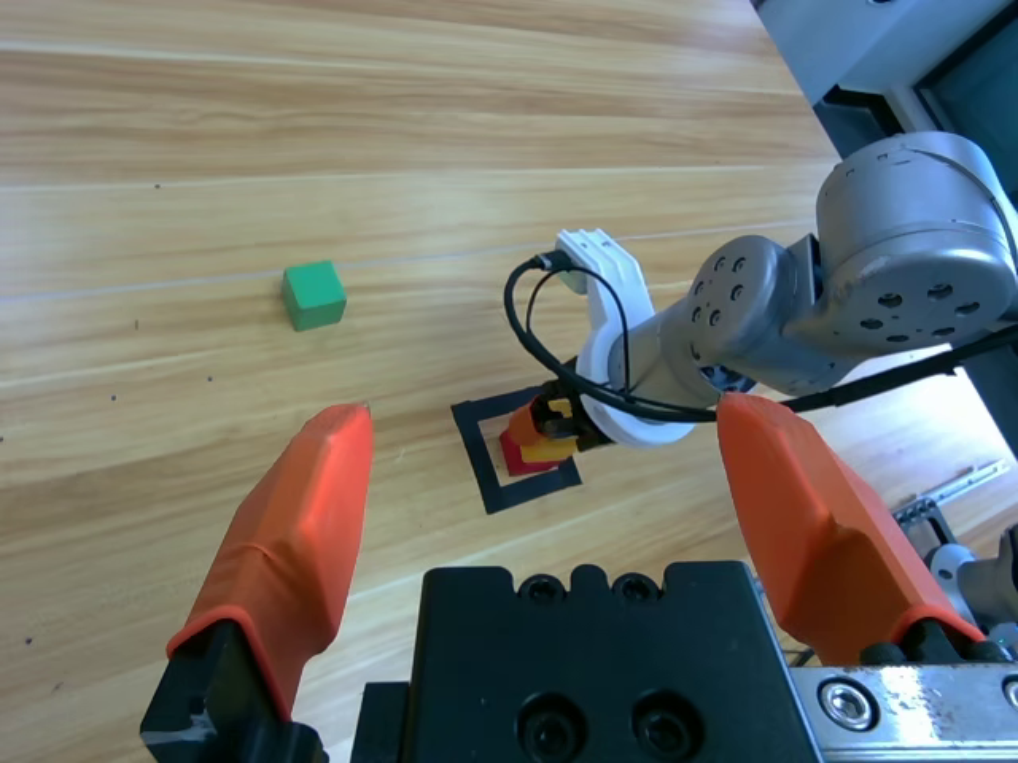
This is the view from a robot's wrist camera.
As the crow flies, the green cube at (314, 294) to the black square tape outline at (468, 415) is 17 cm.
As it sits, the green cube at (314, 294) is 4 cm tall.
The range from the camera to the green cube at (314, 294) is 51 cm.
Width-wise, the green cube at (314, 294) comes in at 5 cm.
